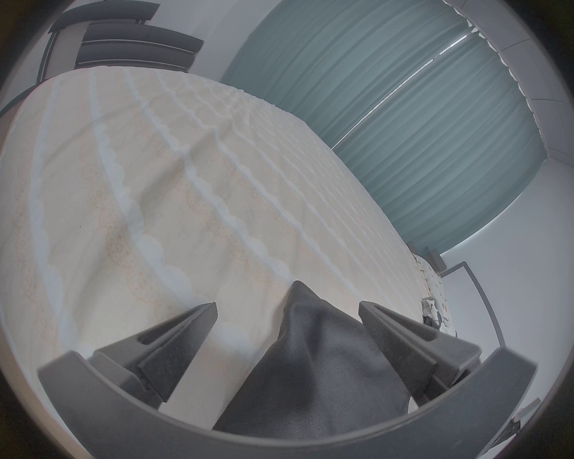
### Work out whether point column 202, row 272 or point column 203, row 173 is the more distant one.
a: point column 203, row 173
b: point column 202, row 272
a

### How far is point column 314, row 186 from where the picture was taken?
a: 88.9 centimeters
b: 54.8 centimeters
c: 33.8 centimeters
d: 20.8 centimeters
c

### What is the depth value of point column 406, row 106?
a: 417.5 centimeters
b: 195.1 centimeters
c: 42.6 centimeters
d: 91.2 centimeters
d

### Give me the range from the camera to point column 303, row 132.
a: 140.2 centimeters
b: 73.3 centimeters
b

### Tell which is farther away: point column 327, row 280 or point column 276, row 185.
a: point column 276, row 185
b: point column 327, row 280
a

